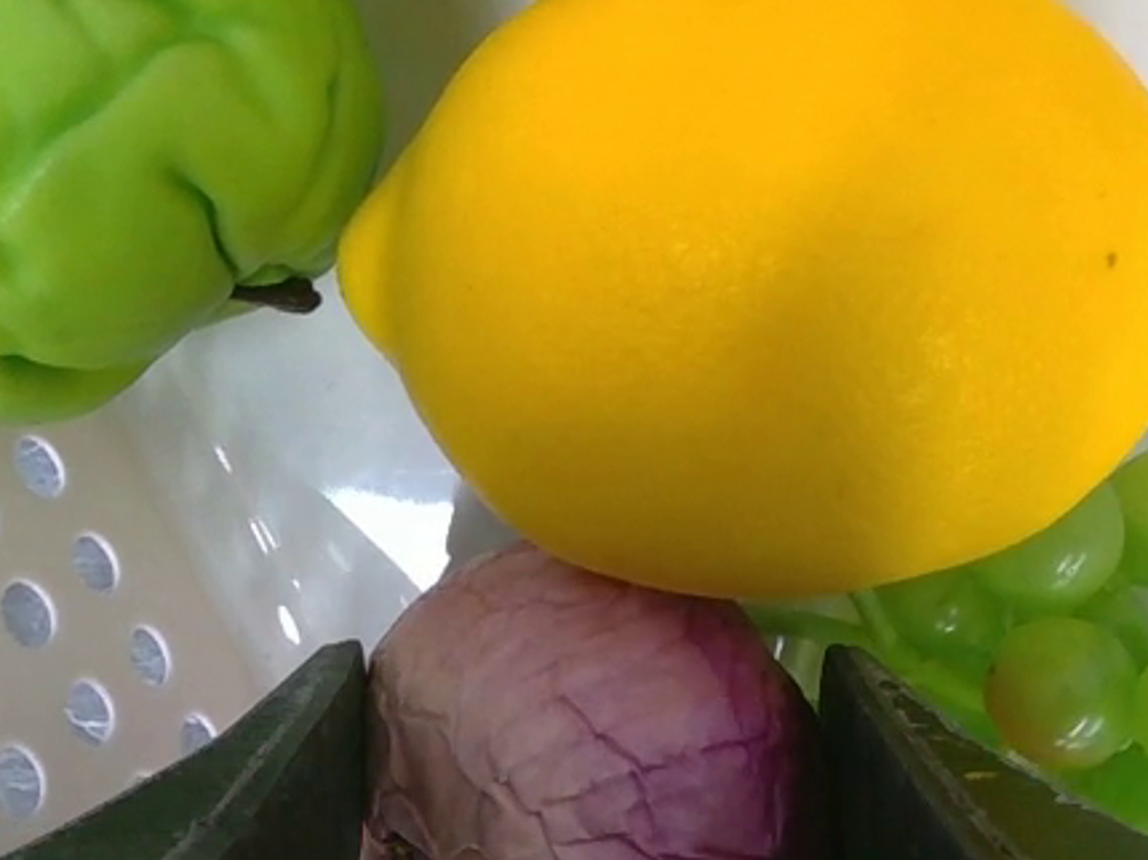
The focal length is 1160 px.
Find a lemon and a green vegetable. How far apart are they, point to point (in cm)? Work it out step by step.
Lemon: pixel (786, 276), depth ≈ 10.1 cm
Green vegetable: pixel (6, 100), depth ≈ 9.5 cm
Gap in the image plane ≈ 6.7 cm
Depth gap = 10.1 - 9.5 = 0.6 cm
Straight-line distance = √(gap in the image plane² + depth gap²) = √(6.7² + 0.6²) = 6.7 cm
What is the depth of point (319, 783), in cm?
11.1
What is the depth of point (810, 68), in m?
0.10
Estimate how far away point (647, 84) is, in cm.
9.9
